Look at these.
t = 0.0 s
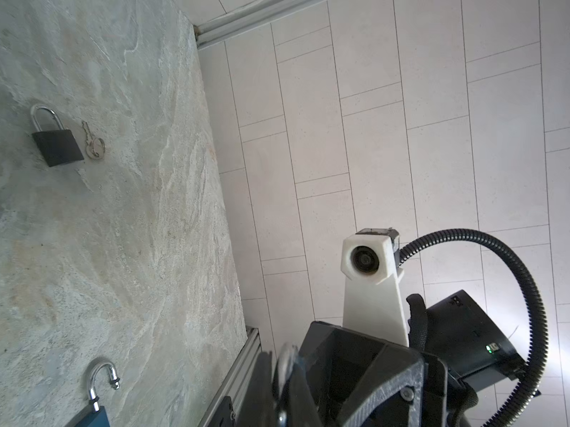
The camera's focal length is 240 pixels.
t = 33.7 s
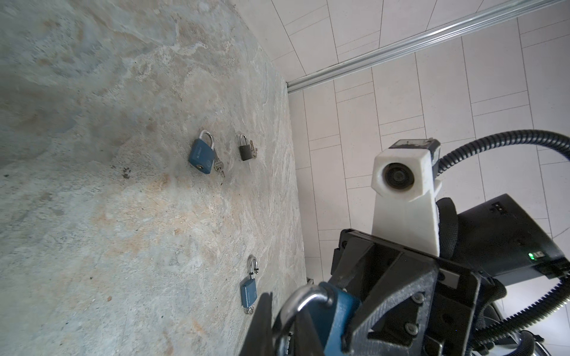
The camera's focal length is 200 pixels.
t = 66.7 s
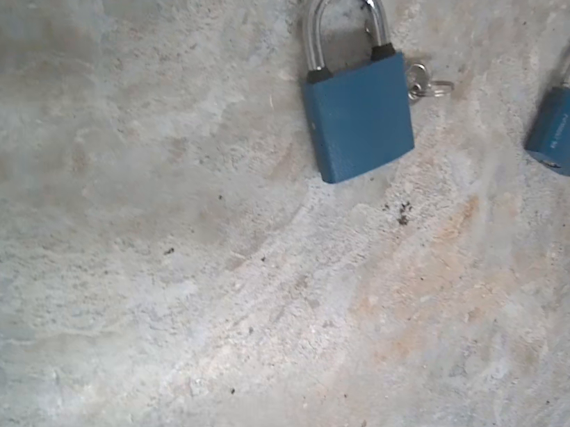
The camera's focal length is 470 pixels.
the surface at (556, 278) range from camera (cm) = 29.7
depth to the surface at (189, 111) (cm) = 17.5
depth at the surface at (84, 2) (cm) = 15.4
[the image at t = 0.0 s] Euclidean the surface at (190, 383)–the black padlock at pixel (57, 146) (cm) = 34.5
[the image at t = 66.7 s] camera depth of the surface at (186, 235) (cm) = 18.5
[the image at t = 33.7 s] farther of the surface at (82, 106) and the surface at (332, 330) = surface at (82, 106)
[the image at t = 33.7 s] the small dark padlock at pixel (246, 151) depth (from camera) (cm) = 41.2
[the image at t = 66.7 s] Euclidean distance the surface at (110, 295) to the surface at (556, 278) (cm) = 27.3
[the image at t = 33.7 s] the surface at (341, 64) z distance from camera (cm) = 72.8
